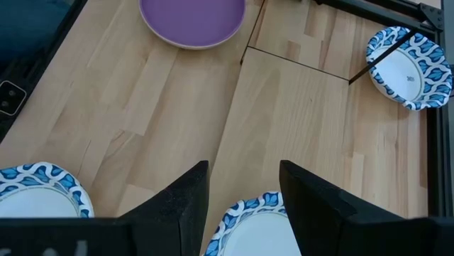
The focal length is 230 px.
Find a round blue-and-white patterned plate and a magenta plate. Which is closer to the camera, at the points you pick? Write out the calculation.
Round blue-and-white patterned plate: at (43, 192), depth ≈ 33.1 cm
Magenta plate: at (194, 23), depth ≈ 44.7 cm
Depths: 33.1 < 44.7
Closer: round blue-and-white patterned plate
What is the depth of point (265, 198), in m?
0.291
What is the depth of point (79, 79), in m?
0.389
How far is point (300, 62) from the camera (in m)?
0.468
